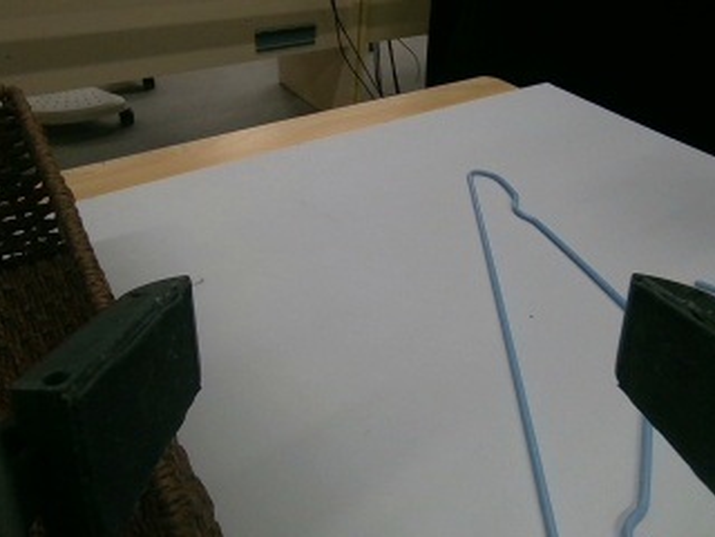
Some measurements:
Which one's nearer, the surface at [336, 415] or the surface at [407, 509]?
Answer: Of the surface at [336, 415] and the surface at [407, 509], the camera is closer to the surface at [407, 509].
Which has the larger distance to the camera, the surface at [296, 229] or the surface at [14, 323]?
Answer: Comparing the surface at [14, 323] and the surface at [296, 229], the more distant object is the surface at [296, 229].
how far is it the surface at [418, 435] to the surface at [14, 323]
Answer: The actual distance between the surface at [418, 435] and the surface at [14, 323] is close to 252 mm.
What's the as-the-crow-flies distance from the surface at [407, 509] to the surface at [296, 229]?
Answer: The straight-line distance between the surface at [407, 509] and the surface at [296, 229] is 231 mm.
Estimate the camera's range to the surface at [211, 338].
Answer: The image puts the surface at [211, 338] at a depth of 304 mm.
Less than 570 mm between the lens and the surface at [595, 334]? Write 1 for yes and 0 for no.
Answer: 1
